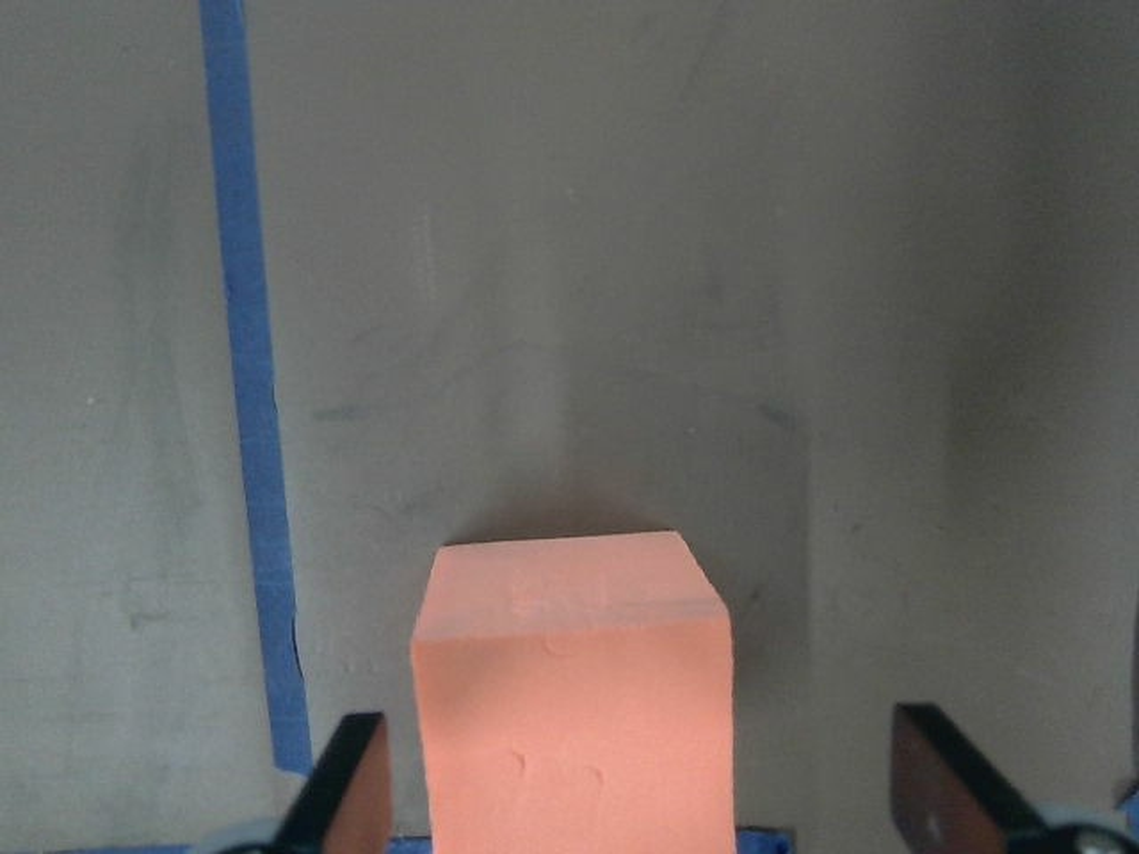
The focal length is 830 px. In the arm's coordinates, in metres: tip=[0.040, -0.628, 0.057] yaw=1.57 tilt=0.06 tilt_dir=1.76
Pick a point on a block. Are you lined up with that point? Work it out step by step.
Block: at (572, 659)
Spot straight below the gripper: (634, 727)
Gap right in the picture ≈ -0.012 m
Gap up in the picture ≈ 0.015 m
Picture right, in the arm's axes = (cos(yaw), sin(yaw)) = (cos(1.57), sin(1.57)) = (0.001, 1.000)
Picture up, in the arm's axes = (-sin(yaw), cos(yaw)) = (-1.000, 0.001)
Move = gap right × picture right + gap up × picture up = -0.012 × (0.001, 1.000) + 0.015 × (-1.000, 0.001) = (-0.015, -0.012) m
Target = tip + move = (0.040, -0.628) + (-0.015, -0.012) = (0.025, -0.640) m
Distance to move = √((-0.015)² + (-0.012)²) = 0.019 m
Lined up (within 0.02 m)? 0.019 < 0.02, so yes
